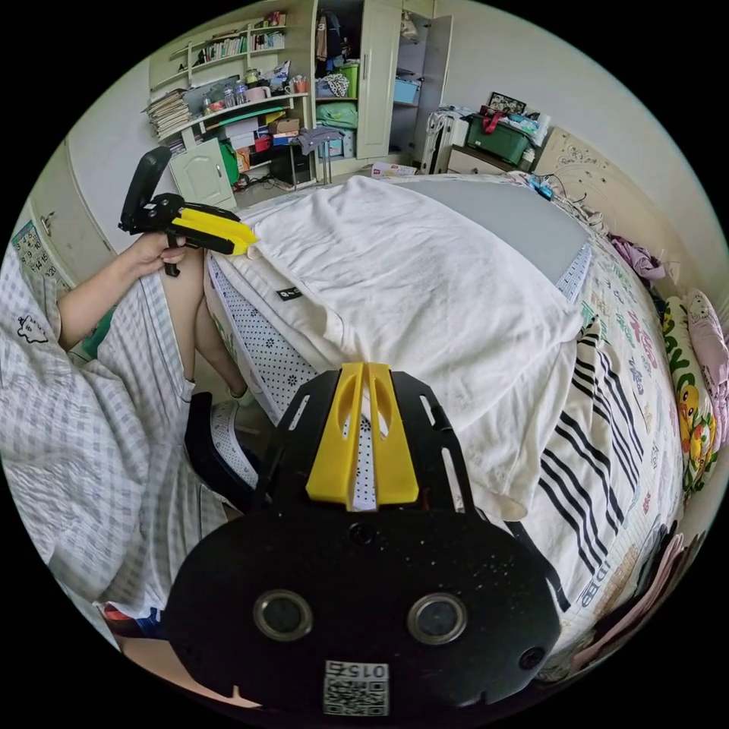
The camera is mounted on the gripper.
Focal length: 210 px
From this vantage point, how far off is the spot at pixel <193, 319>?
428 mm
Is the spot at pixel <426, 442> or the spot at pixel <281, 307> the nearer one?
The spot at pixel <426, 442>
For this image, determine the depth of the spot at pixel <244, 342>.
276 mm
Find the depth of the spot at pixel <473, 309>.
287 mm
